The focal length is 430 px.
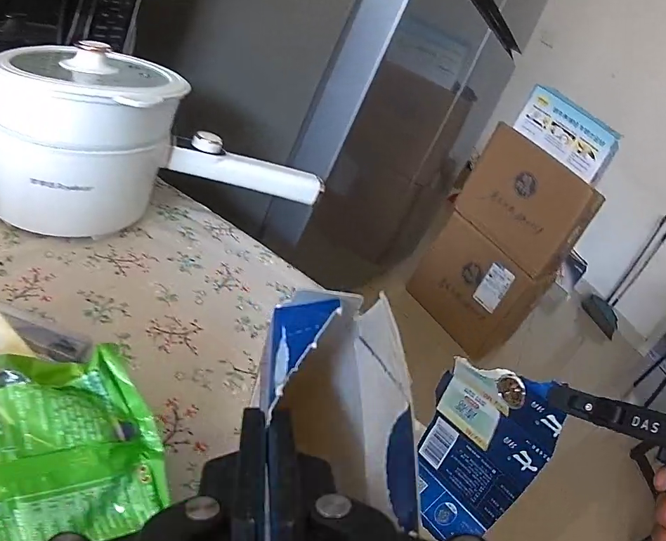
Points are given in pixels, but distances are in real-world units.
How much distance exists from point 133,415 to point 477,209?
3.636ft

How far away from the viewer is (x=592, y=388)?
148.8 centimetres

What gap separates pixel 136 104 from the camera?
337 millimetres

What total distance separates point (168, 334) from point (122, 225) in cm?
15.9

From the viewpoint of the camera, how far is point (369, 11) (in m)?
0.53

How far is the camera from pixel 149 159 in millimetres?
422

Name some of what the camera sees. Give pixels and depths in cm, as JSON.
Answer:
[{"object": "floral table", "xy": [180, 291], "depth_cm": 42.3}]

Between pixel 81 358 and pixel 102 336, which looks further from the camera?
pixel 102 336

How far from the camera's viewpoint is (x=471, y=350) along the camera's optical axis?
1.21m

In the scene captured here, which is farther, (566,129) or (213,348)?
(566,129)

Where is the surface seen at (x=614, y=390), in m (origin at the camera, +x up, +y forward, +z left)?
(-0.493, 1.611, -1.309)

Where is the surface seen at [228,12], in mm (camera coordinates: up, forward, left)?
(450, 637, 160)

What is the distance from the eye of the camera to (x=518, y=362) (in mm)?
1331

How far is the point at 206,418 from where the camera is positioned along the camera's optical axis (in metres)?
0.31

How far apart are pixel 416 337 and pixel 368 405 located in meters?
1.07

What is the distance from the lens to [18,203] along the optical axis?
35.0 cm

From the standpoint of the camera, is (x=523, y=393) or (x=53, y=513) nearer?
(x=53, y=513)

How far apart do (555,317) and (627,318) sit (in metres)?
0.90
